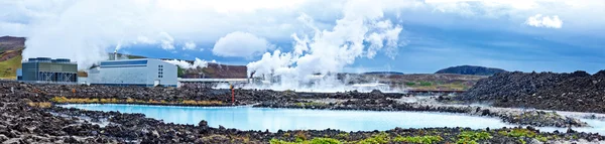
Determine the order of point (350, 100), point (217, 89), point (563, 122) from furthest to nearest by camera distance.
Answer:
point (217, 89) > point (350, 100) > point (563, 122)

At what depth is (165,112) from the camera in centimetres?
3869

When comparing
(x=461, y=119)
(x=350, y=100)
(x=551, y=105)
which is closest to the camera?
(x=461, y=119)

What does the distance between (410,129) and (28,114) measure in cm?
1483

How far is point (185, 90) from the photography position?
207 feet

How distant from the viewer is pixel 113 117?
87.3 ft

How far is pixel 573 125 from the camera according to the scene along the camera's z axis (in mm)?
28547

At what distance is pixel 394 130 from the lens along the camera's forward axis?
22.3 metres

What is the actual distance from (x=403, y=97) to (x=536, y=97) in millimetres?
19899

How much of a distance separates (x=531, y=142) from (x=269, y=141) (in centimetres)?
861

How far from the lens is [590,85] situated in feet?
140

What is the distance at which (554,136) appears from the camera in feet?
67.9

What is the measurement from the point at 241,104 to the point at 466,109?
18.3 metres

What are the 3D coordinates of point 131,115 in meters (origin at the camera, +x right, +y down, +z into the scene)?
(-8.57, 2.18, 28.77)

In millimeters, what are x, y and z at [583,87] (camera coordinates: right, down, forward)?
(21045, 1134, 42969)

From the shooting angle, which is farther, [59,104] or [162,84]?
[162,84]

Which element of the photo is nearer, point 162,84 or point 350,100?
point 350,100

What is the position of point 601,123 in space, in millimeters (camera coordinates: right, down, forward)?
(16173, 2782, 31016)

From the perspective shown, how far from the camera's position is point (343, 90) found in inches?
3095

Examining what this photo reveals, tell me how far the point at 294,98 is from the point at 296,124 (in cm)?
2552

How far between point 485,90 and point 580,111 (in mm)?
17902

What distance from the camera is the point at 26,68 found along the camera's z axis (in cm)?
7881

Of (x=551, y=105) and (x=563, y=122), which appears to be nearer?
(x=563, y=122)
